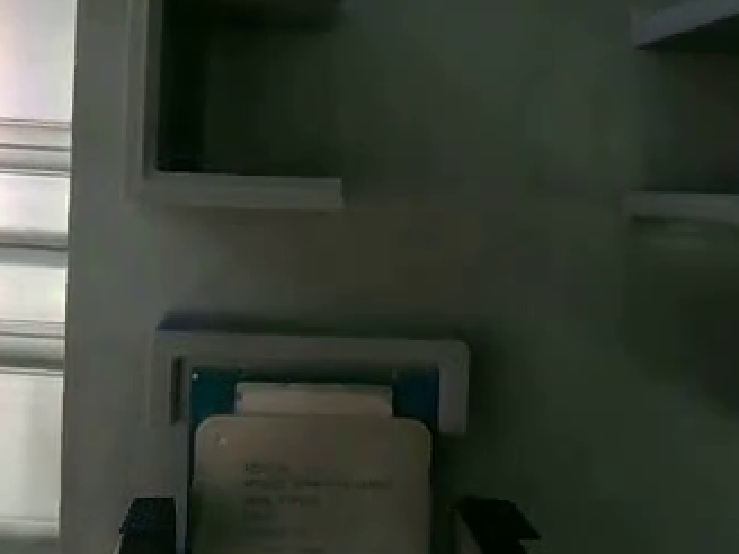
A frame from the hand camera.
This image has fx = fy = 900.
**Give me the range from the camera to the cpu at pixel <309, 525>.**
164 millimeters

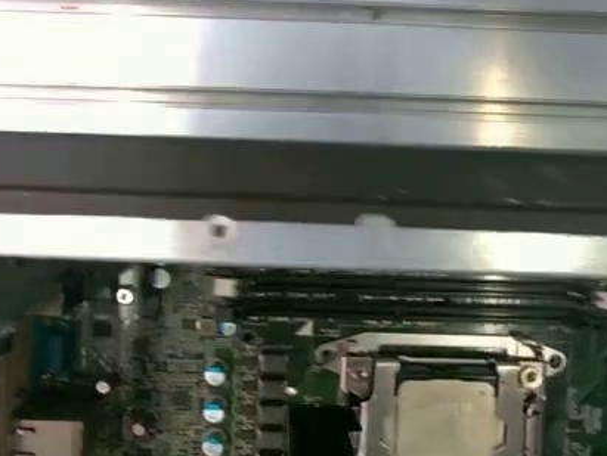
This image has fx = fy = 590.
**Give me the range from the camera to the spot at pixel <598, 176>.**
88 millimeters

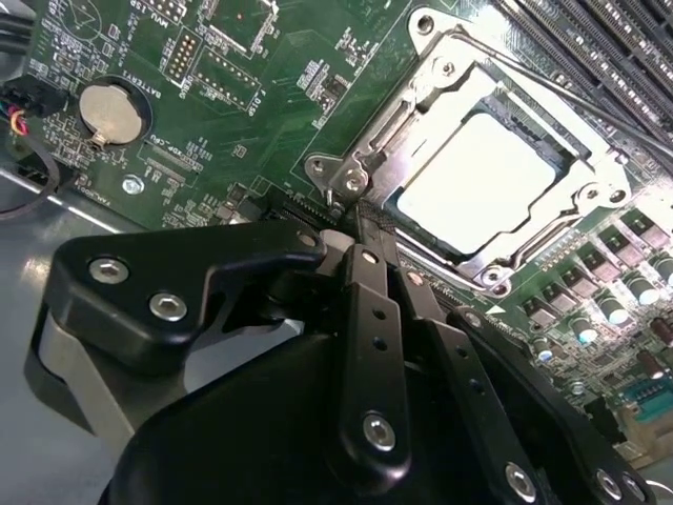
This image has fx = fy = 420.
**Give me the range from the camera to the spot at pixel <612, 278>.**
166 millimeters

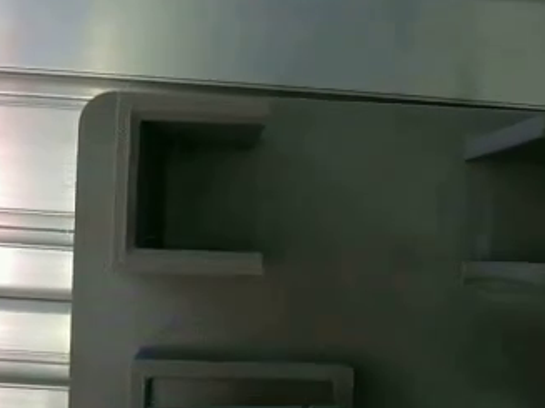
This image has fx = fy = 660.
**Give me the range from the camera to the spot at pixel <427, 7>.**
198 millimeters

